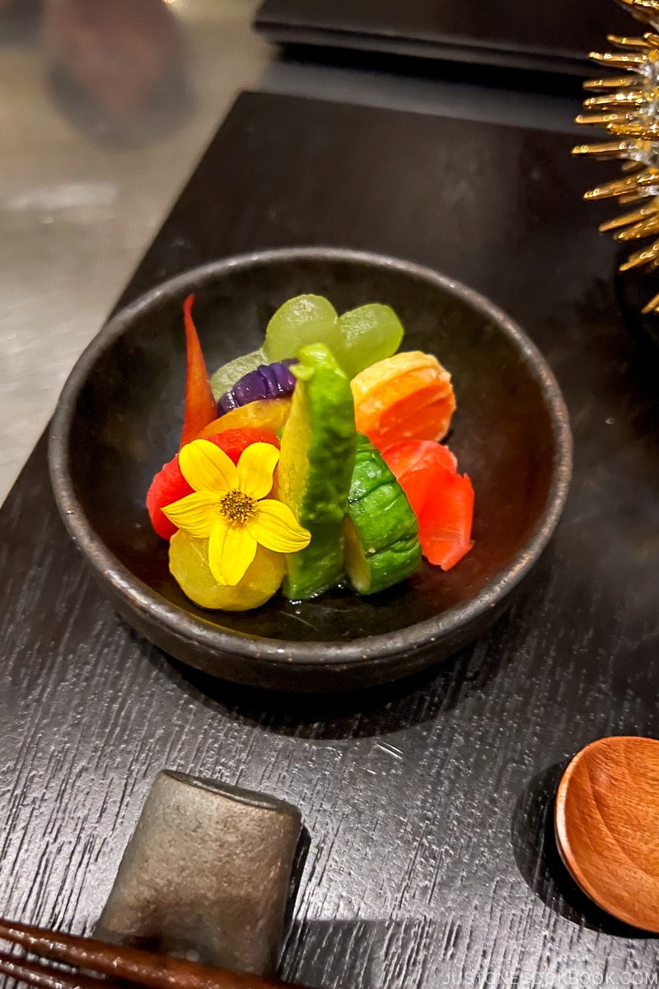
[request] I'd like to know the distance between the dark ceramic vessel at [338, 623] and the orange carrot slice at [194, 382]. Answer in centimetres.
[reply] Roughly 7.2 cm in a straight line.
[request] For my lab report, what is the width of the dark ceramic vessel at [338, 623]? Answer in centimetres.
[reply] It's about 13.0 cm across.
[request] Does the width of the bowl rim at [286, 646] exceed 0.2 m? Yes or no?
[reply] no
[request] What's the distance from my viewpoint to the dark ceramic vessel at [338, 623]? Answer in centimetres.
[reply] Estimated at 21.2 cm.
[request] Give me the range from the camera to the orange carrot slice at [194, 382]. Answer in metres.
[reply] Close to 0.229 m.
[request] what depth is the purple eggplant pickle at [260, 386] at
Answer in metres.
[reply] I'd say 0.223 m.
